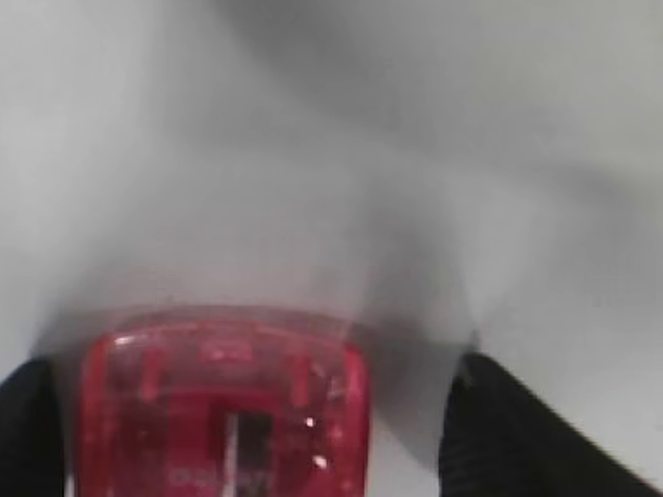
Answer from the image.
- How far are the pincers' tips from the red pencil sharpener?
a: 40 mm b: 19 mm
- b: 19 mm
